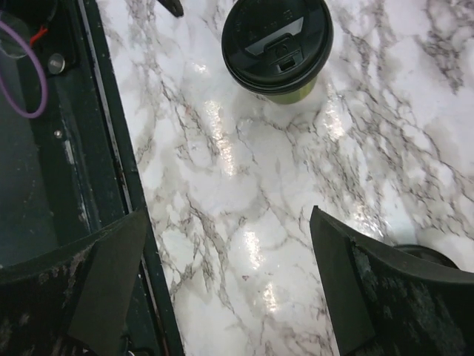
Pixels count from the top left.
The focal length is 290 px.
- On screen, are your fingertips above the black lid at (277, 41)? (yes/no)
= No.
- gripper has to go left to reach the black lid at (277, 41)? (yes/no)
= No.
